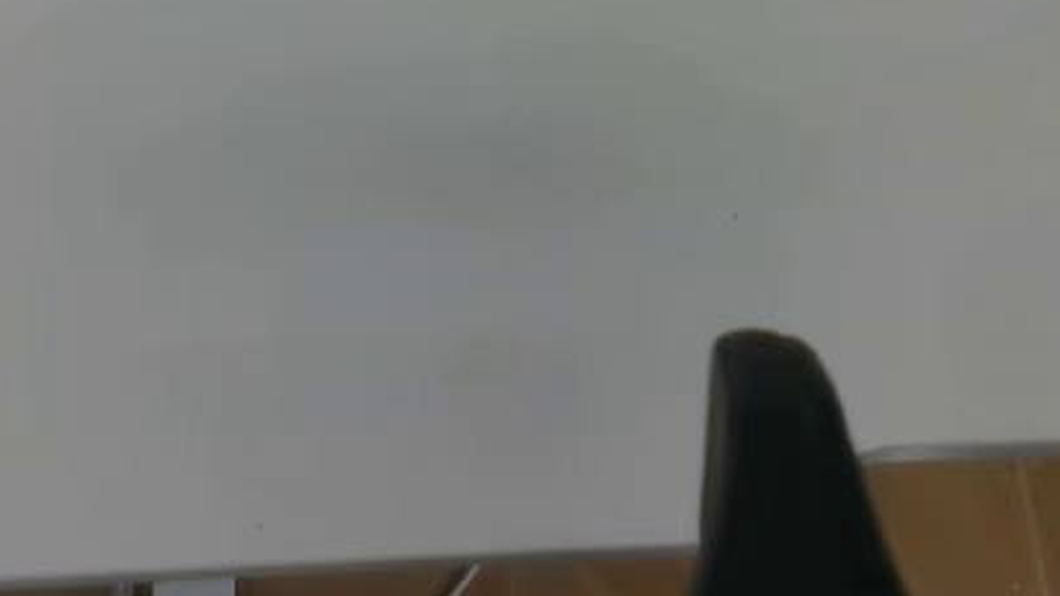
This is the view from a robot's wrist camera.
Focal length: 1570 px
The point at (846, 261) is 0.0 centimetres above the table.
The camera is 43.8 centimetres above the table.
